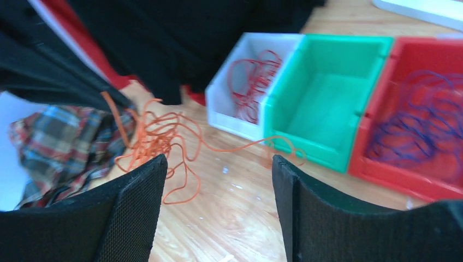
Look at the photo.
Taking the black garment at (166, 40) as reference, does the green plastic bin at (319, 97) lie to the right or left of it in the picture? Right
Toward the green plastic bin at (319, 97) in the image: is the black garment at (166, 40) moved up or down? Down
